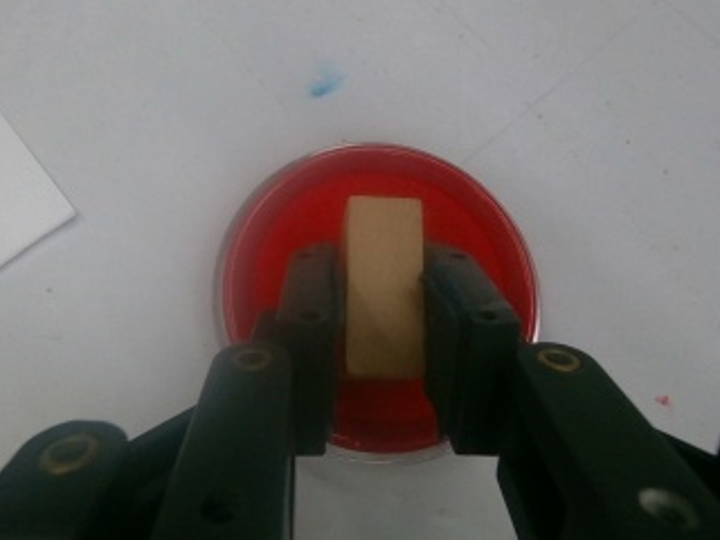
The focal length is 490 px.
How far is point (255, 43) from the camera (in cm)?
15.1
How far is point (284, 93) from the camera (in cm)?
14.7
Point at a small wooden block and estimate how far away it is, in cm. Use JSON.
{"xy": [383, 280], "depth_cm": 8.9}
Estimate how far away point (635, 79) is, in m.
0.160
